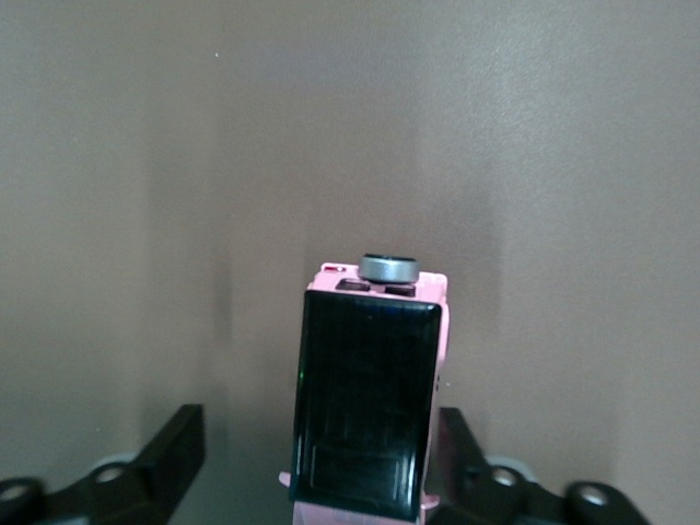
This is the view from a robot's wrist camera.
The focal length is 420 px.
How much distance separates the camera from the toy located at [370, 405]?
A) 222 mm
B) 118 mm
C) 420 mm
B) 118 mm

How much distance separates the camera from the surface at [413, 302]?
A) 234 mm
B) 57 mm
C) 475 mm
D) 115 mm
D) 115 mm

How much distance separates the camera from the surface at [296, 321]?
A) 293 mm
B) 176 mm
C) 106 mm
B) 176 mm

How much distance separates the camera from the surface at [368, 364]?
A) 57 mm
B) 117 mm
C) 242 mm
B) 117 mm

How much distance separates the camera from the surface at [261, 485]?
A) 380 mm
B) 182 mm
B) 182 mm

